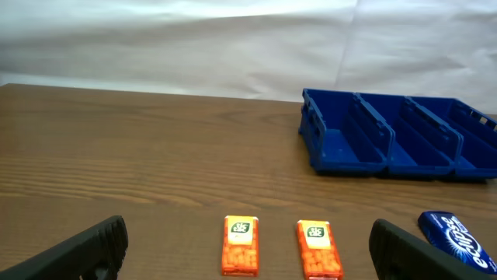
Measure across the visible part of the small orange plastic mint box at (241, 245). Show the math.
True size ≈ 3.6 cm
Edges: (223, 245), (258, 245)
Size in the image = 258 - 223 = 35 px
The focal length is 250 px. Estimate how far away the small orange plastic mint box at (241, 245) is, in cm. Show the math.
Distance = focal length · true size / size in the image = 250 · 3.6 / 35 = 25.7 cm
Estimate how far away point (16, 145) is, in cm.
40.0
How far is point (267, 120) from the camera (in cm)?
52.1
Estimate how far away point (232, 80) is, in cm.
58.6
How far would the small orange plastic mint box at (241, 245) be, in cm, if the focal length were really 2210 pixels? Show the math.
Distance = focal length · true size / size in the image = 2210 · 3.6 / 35 = 227.3 cm
